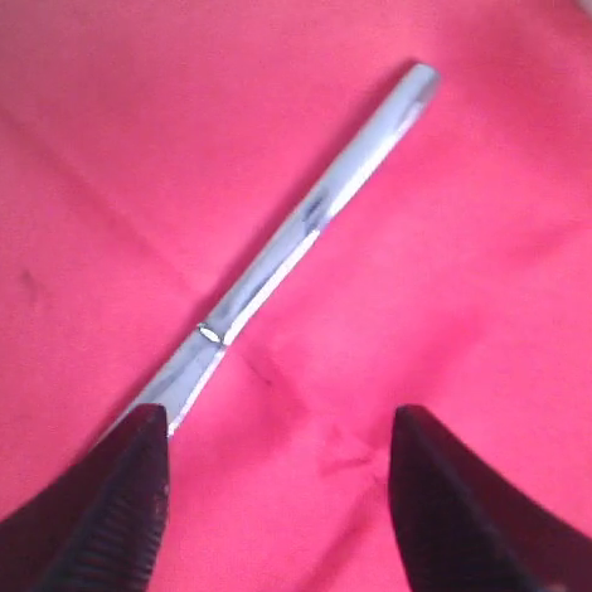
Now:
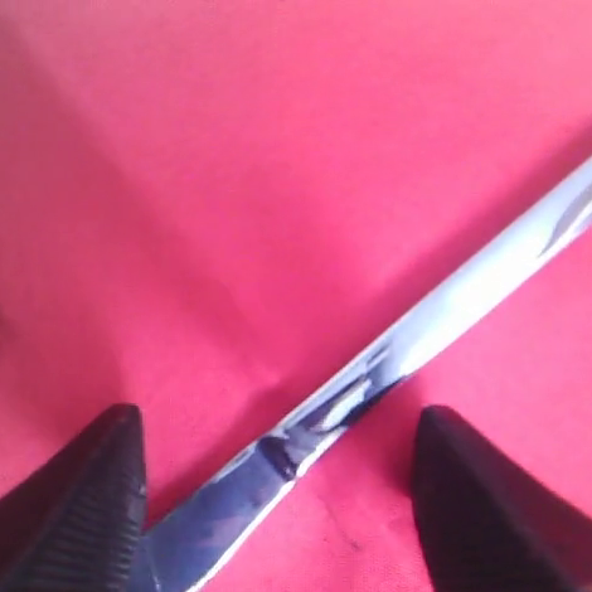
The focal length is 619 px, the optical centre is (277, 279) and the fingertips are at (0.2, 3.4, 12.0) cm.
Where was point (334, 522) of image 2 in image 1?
[253, 370]
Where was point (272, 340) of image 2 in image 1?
[199, 263]
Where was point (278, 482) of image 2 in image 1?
[215, 350]
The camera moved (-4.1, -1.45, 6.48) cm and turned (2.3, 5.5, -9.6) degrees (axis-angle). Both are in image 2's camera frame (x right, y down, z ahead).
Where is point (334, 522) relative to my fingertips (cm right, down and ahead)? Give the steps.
In image 1: (253, 370)
Lens distortion: small
With the camera's turn undone = (253, 370) rotated by (-2.3, -5.5, 9.6) degrees = (176, 386)
Disparity in x = 176 - 334 = -158 px
Pixels from centre = 176 - 277 = -101 px
Depth = (focal length * move right - pixels from centre * move ahead) / disparity = (619 * (-4.1) - (-101) * 6.48) / (-158) = (-2537.9 - (-654.48)) / (-158) = -1883.42 / (-158) = 11.9 cm
Right of the camera = (x - centre x) * depth / focal length = (334 - 277) * 11.9 / 619 = 1.1 cm
Down from the camera = (y - centre y) * depth / focal length = (522 - 279) * 11.9 / 619 = 4.7 cm
From the fingertips = (right, down, depth) - fingertips = (1.1, 4.7, 11.9) - (0.2, 3.4, 12.0) = (0.9, 1.3, -0.1) cm
If I closed now, would that point be between the fingertips? maybe
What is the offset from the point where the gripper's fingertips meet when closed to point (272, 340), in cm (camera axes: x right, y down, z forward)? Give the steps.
In image 1: (199, 263)
Lens distortion: small
With the camera's turn undone = (199, 263) rotated by (-2.3, -5.5, 9.6) degrees = (140, 270)
Disparity in x = 140 - 272 = -132 px
Pixels from centre = 140 - 277 = -137 px
Depth = (focal length * move right - pixels from centre * move ahead) / disparity = (619 * (-4.1) - (-137) * 6.48) / (-132) = (-2537.9 - (-887.76)) / (-132) = -1650.14 / (-132) = 12.5 cm
Right of the camera = (x - centre x) * depth / focal length = (272 - 277) * 12.5 / 619 = -0.1 cm
Down from the camera = (y - centre y) * depth / focal length = (340 - 279) * 12.5 / 619 = 1.2 cm
From the fingertips = (right, down, depth) - fingertips = (-0.1, 1.2, 12.5) - (0.2, 3.4, 12.0) = (-0.3, -2.2, 0.5) cm
If I closed now, would that point be between the fingertips? no
